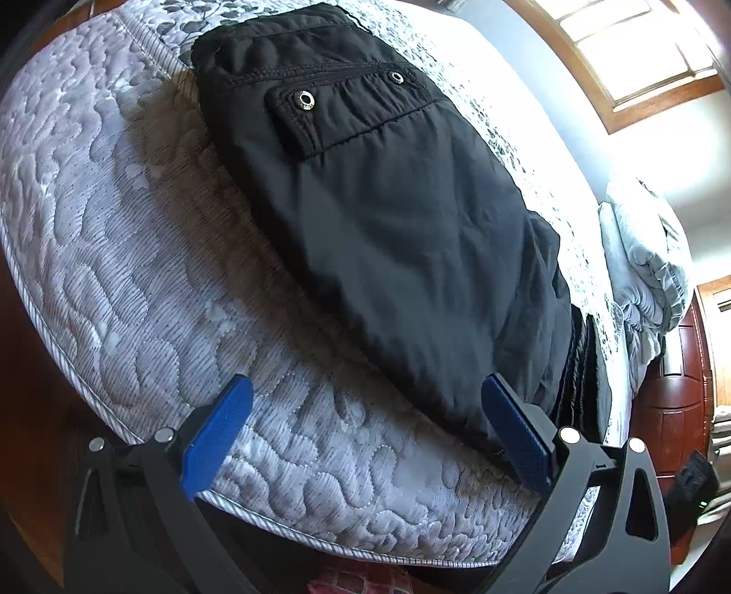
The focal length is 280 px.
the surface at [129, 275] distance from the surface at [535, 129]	1.119 m
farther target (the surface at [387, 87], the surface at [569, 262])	the surface at [569, 262]
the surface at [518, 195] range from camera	0.236 m
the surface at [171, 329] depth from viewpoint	0.109 m
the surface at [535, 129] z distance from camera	0.722 m
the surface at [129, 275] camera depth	0.100 m
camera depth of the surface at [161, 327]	0.106 m
